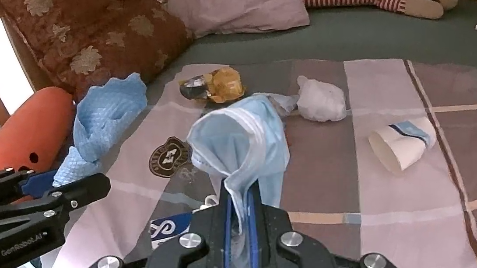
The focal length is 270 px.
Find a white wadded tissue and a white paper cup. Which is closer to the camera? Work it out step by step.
White wadded tissue: pixel (322, 98), depth ≈ 40.5 cm
White paper cup: pixel (403, 144), depth ≈ 30.5 cm
Compare the depths: 30.5 < 40.5
Closer: white paper cup
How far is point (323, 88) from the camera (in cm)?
41.5
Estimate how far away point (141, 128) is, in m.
0.506
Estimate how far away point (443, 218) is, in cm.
24.5
